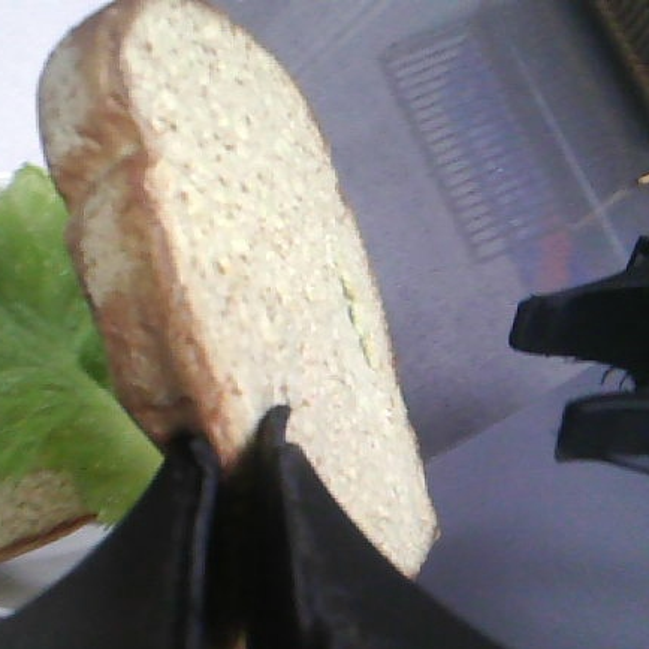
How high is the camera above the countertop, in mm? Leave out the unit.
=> 273
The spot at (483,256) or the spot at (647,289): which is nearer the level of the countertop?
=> spot at (483,256)
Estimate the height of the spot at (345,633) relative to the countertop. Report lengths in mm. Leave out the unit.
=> 224
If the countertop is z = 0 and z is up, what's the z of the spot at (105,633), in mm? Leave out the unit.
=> 212
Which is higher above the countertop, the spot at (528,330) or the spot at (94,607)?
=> spot at (94,607)
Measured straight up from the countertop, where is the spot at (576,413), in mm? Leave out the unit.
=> 172
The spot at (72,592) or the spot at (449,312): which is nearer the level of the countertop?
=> spot at (449,312)
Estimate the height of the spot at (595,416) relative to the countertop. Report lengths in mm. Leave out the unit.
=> 176
